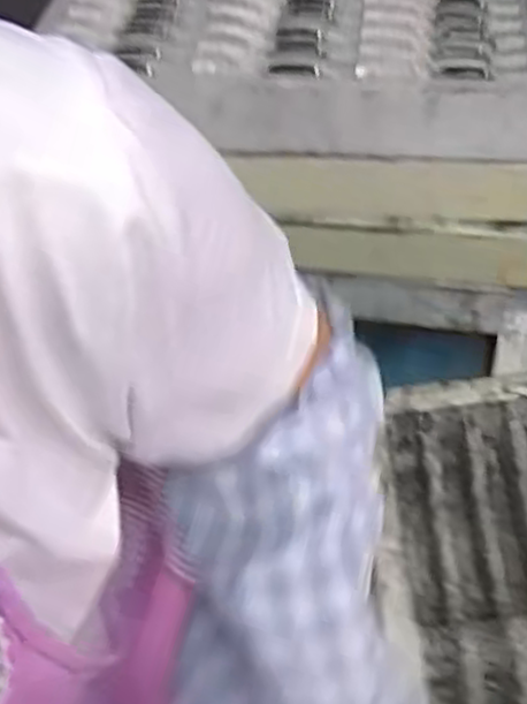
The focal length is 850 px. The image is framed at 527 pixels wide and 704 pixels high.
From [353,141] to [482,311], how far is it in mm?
296

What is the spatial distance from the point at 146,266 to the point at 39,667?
0.495 ft

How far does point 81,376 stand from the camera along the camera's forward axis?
0.829ft

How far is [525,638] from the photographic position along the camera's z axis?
55.7 cm

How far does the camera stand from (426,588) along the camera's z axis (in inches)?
25.46

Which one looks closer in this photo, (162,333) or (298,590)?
(162,333)

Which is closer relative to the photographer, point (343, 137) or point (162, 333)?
point (162, 333)

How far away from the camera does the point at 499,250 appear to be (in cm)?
91.3

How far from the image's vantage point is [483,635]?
1.854 feet

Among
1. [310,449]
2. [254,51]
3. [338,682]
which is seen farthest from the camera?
[254,51]

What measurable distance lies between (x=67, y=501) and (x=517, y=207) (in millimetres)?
712

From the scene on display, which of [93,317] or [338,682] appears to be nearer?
[93,317]

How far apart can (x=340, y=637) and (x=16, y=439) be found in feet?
0.65

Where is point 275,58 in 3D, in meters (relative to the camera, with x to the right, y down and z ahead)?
(0.011, -0.309, 0.864)

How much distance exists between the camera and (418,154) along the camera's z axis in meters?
0.83

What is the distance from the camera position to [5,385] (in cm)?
23.8

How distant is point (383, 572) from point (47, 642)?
33.5cm

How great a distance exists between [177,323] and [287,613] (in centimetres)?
17.3

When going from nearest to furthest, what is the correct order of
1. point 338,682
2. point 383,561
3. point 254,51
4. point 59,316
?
point 59,316 < point 338,682 < point 383,561 < point 254,51

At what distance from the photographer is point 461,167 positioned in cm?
84.1

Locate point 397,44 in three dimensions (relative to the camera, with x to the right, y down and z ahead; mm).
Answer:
(138, -319, 837)

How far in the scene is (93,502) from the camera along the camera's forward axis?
0.30 m

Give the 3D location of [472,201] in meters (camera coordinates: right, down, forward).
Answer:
(0.223, -0.161, 0.877)
